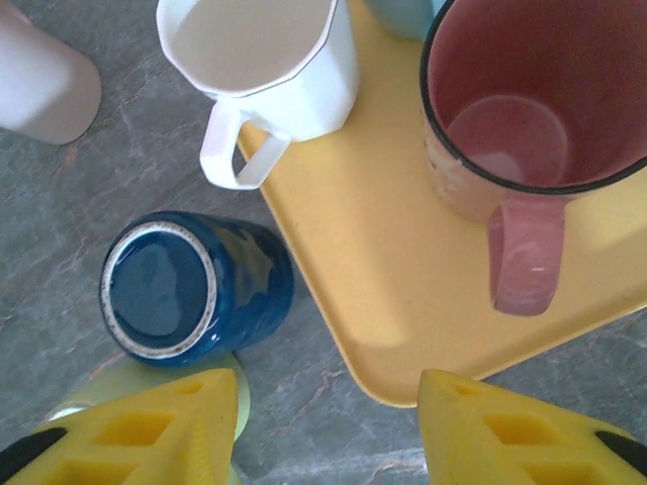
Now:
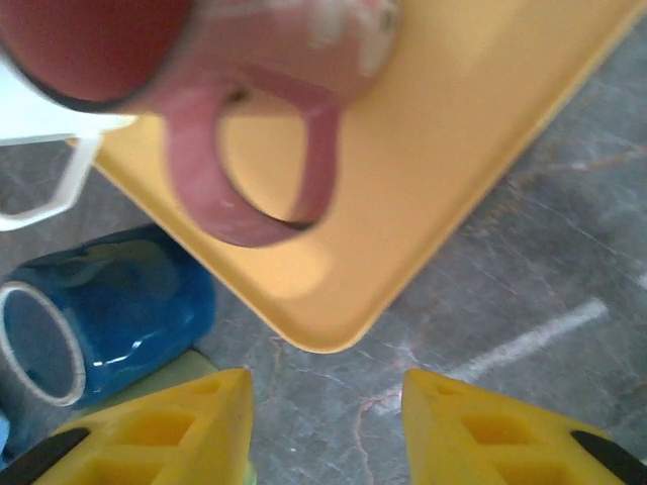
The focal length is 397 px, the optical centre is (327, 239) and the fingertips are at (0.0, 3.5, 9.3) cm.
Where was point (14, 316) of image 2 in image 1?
[143, 253]
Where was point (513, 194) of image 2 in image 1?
[588, 342]
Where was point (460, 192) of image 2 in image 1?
[554, 325]
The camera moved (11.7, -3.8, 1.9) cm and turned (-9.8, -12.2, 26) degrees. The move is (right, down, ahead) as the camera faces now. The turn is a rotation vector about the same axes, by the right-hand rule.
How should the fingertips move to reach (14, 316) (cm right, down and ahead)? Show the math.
In image 1: (143, 253)
Lens distortion: small
Corrected for the turn = (143, 253) rotated by (9.8, 12.2, -26) degrees = (244, 244)
Shift in x = 244 − 14 = 230 px
Pixels from centre = 244 − 327 = -83 px
Depth = (focal length × move right − pixels from centre × move ahead) / shift = (397 × 11.7 − (-83) × 1.9) / 230 = (4644.9 − (-157.7)) / 230 = 4802.6 / 230 = 20.9 cm
Right of the camera ≈ -16.7 cm
Down from the camera ≈ 4.1 cm
Offset = (right, down, depth) − fingertips = (-16.7, 4.1, 20.9) − (0.0, 3.5, 9.3) = (-16.7, 0.6, 11.6) cm
If I closed now, would that point be between the fingertips? no
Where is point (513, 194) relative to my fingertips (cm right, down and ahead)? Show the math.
In image 1: (588, 342)
Lens distortion: small
Corrected for the turn = (588, 342) rotated by (9.8, 12.2, -26) degrees = (735, 118)
Shift in x = 735 − 513 = 222 px
Pixels from centre = 735 − 327 = 408 px
Depth = (focal length × move right − pixels from centre × move ahead) / shift = (397 × 11.7 − 408 × 1.9) / 222 = (4644.9 − 775.2) / 222 = 3869.7 / 222 = 17.4 cm
Right of the camera = (x − centre x) × depth / focal length = (513 − 327) × 17.4 / 397 = 8.2 cm
Down from the camera = (y − centre y) × depth / focal length = (194 − 239) × 17.4 / 397 = -2.0 cm
Offset = (right, down, depth) − fingertips = (8.2, -2.0, 17.4) − (0.0, 3.5, 9.3) = (8.2, -5.5, 8.1) cm
If I closed now, would that point be between the fingertips? no
